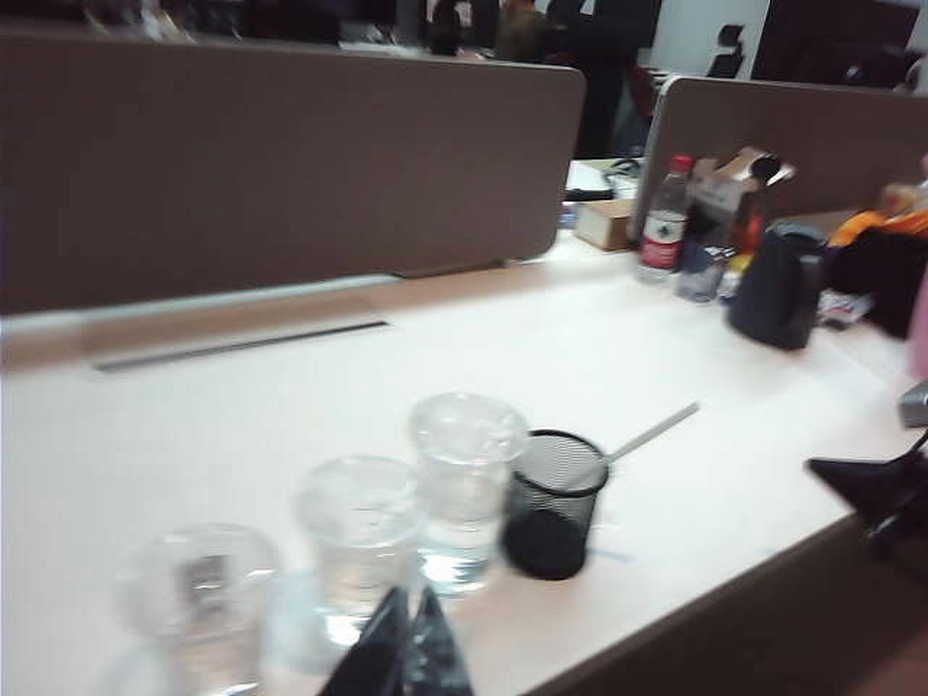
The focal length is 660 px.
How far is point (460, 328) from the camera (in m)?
0.99
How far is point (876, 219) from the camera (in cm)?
153.8
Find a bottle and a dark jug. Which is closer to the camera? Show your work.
Bottle: at (661, 238), depth ≈ 120.2 cm
Dark jug: at (775, 305), depth ≈ 102.9 cm
Depths: 102.9 < 120.2
Closer to the camera: dark jug
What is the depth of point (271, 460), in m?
0.67
